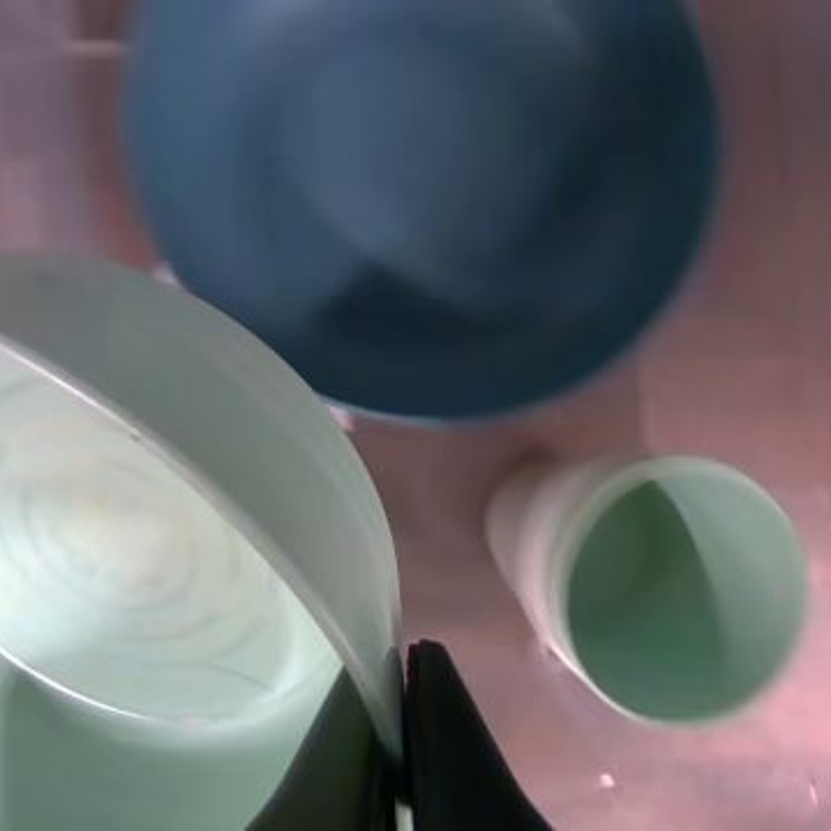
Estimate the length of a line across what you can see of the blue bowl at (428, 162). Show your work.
Actual size ≈ 19.3 cm
Opposite edges: (144, 211), (707, 211)
Size in the image = 707 − 144 = 563 px
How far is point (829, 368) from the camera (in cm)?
35.9
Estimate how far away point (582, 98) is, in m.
0.290
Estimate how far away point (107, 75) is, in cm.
30.4
